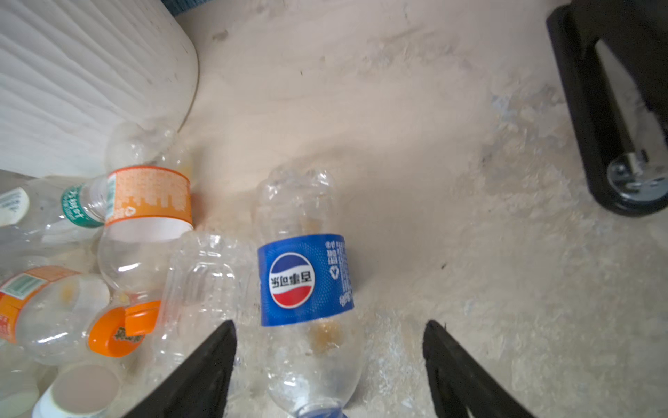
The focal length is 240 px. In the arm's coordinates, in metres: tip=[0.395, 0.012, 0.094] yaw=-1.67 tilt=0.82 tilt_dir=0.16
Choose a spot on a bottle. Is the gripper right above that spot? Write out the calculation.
Bottle: pixel (316, 309)
Going straight down, the gripper lands at: (357, 318)
Error right in the image ≈ -0.012 m
Error up in the image ≈ 0.009 m
Image right, in the arm's axes = (cos(yaw), sin(yaw)) = (cos(-1.67), sin(-1.67)) = (-0.099, -0.995)
Image up, in the arm's axes = (-sin(yaw), cos(yaw)) = (0.995, -0.099)
Move = error right * image right + error up * image up = -0.012 * (-0.099, -0.995) + 0.009 * (0.995, -0.099) = (0.010, 0.011) m
New position = tip + move = (0.395, 0.012) + (0.010, 0.011) = (0.405, 0.023) m
Length of the move = sqrt(0.010^2 + 0.011^2) = 0.015 m
Lined up (within 0.02 m)? 0.015 < 0.02, so yes
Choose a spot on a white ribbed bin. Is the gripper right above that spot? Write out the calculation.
White ribbed bin: pixel (98, 61)
Going straight down, the gripper lands at: (357, 318)
Error right in the image ≈ -0.181 m
Error up in the image ≈ 0.176 m
Image right, in the arm's axes = (cos(yaw), sin(yaw)) = (cos(-1.67), sin(-1.67)) = (-0.099, -0.995)
Image up, in the arm's axes = (-sin(yaw), cos(yaw)) = (0.995, -0.099)
Move = error right * image right + error up * image up = -0.181 * (-0.099, -0.995) + 0.176 * (0.995, -0.099) = (0.193, 0.163) m
New position = tip + move = (0.395, 0.012) + (0.193, 0.163) = (0.588, 0.175) m
Length of the move = sqrt(0.193^2 + 0.163^2) = 0.253 m
Lined up (within 0.02 m)? 0.253 >= 0.02, so no
